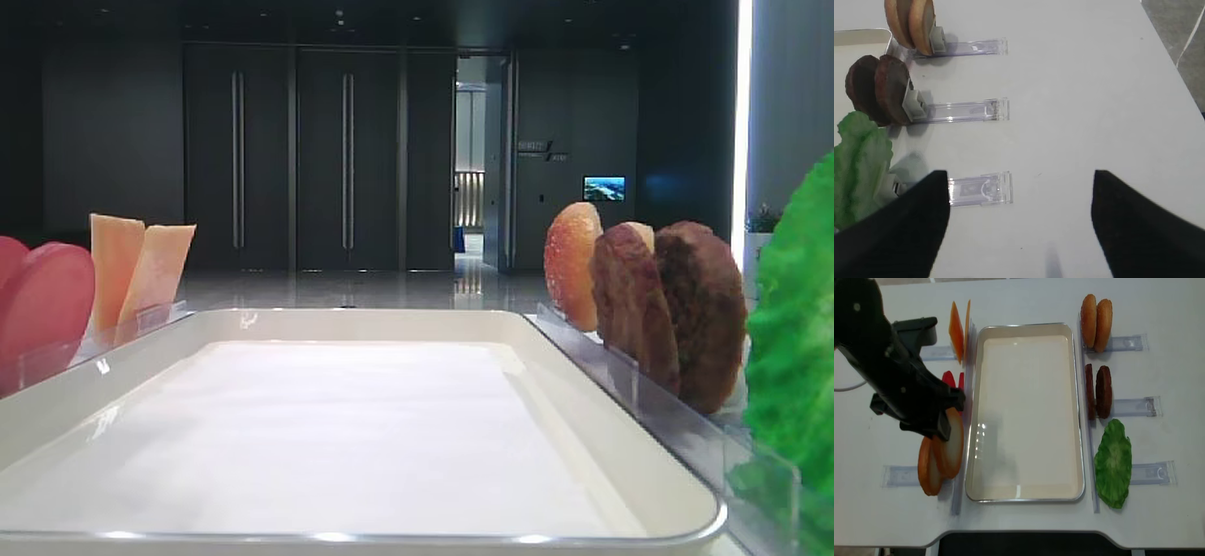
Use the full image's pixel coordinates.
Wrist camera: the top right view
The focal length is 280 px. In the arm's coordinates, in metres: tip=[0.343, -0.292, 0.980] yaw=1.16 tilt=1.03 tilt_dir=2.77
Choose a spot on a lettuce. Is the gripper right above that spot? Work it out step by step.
Lettuce: pixel (857, 157)
Spot straight below the gripper: (1029, 275)
Error right in the picture ≈ -0.136 m
Error up in the picture ≈ 0.069 m
Picture right, in the arm's axes = (cos(yaw), sin(yaw)) = (cos(1.16), sin(1.16)) = (0.399, 0.917)
Picture up, in the arm's axes = (-sin(yaw), cos(yaw)) = (-0.917, 0.399)
Move = error right × picture right + error up × picture up = -0.136 × (0.399, 0.917) + 0.069 × (-0.917, 0.399) = (-0.118, -0.097) m
Target = tip + move = (0.343, -0.292) + (-0.118, -0.097) = (0.225, -0.389) m
Length of the move = √((-0.118)² + (-0.097)²) = 0.153 m
Lined up (within 0.02 m)? 0.153 ≥ 0.02, so no
